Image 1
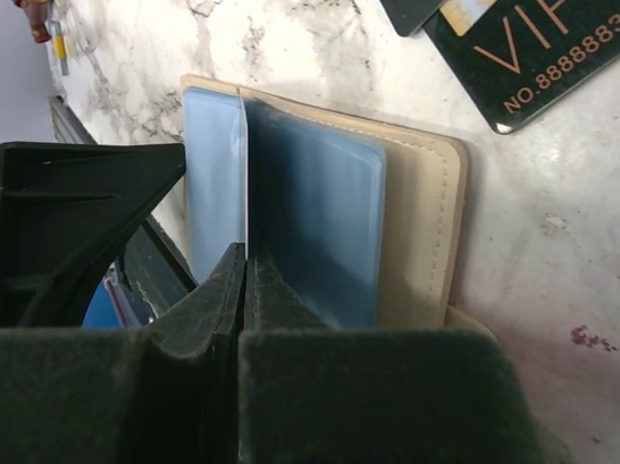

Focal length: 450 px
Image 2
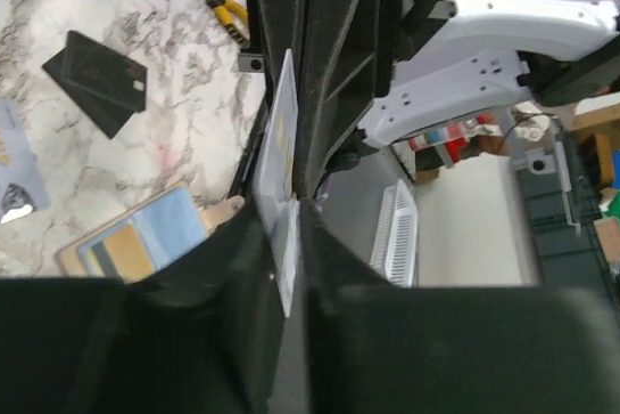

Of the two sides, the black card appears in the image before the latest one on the right.
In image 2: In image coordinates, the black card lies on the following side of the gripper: left.
